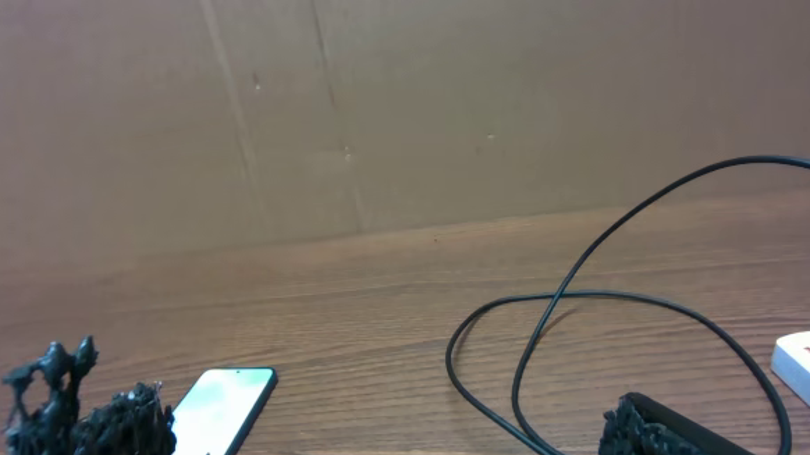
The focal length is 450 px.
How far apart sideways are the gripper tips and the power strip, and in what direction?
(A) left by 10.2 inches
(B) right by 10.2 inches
(B) right by 10.2 inches
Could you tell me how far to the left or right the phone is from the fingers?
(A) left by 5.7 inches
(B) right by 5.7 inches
(A) left by 5.7 inches
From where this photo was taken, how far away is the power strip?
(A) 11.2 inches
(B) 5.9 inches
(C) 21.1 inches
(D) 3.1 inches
(A) 11.2 inches
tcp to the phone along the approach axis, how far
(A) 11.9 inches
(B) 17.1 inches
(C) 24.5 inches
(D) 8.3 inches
(D) 8.3 inches
